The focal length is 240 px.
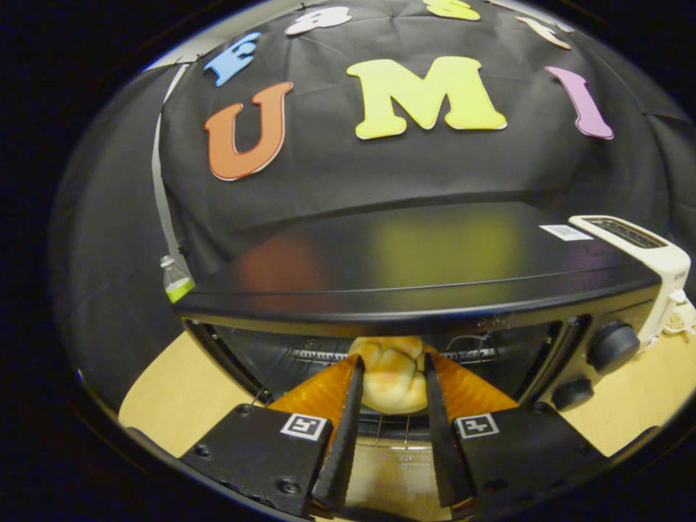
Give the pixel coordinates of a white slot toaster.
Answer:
(642, 250)

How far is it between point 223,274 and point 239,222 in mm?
464

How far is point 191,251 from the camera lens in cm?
71.3

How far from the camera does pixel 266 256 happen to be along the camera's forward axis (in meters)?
0.202

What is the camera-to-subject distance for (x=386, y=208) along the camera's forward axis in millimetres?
481

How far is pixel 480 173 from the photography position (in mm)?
408

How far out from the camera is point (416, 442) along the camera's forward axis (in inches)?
5.69

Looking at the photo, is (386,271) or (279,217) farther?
(279,217)

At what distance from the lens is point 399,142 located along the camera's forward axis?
0.437 m

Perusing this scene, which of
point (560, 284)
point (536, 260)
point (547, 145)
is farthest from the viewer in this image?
point (547, 145)

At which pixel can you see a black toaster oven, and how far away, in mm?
(417,268), 114 mm

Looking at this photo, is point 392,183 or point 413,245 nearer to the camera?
point 413,245

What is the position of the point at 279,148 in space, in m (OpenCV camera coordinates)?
(-0.180, -0.311, 0.502)

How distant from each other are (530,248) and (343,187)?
0.440 meters

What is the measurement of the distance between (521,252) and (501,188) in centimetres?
41.2

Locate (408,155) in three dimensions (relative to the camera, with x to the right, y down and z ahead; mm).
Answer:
(115, -255, 440)

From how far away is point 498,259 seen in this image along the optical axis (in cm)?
10.2

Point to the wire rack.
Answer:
[388,428]

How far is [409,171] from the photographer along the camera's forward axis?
45.0 centimetres

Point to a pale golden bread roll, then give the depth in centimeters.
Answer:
[392, 380], 11.5 centimeters

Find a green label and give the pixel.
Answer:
(179, 290)

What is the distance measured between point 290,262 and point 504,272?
13.6 centimetres
